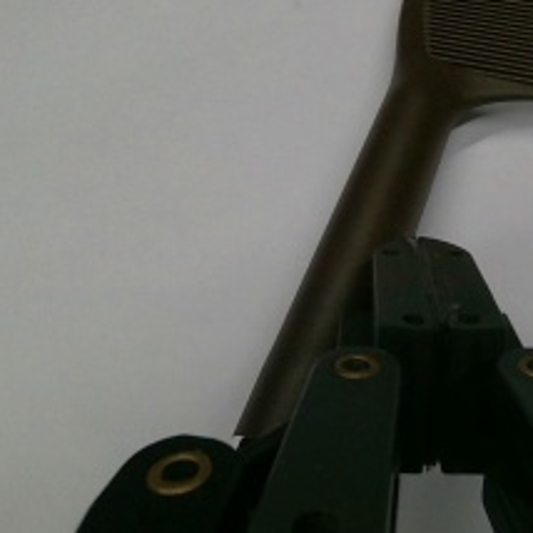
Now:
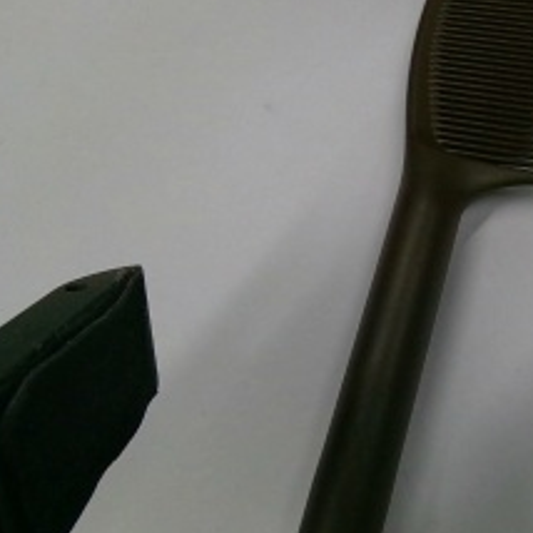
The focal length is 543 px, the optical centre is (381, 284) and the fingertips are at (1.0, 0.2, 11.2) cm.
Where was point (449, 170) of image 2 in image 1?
[441, 79]
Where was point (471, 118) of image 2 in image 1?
[467, 29]
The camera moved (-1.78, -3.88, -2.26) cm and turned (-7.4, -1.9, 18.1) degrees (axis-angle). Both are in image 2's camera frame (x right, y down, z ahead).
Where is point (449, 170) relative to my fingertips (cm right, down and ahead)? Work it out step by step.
In image 1: (441, 79)
Lens distortion: small
Without the rotation = (441, 79) rotated by (7.4, 1.9, -18.1) degrees = (381, -17)
Disparity in y = -17 - 170 = -187 px
Pixels from centre = -17 - 284 = -301 px
Depth = (focal length * move down - pixels from centre * move ahead) / disparity = (543 * (-3.88) - (-301) * (-2.26)) / (-187) = (-2106.84 - 680.26) / (-187) = -2787.1 / (-187) = 14.9 cm
Right of the camera = (x - centre x) * depth / focal length = (449 - 381) * 14.9 / 543 = 1.9 cm
Down from the camera = (y - centre y) * depth / focal length = (170 - 284) * 14.9 / 543 = -3.1 cm
Offset = (right, down, depth) - fingertips = (1.9, -3.1, 14.9) - (1.0, 0.2, 11.2) = (0.9, -3.3, 3.7) cm
Between the fingers? no
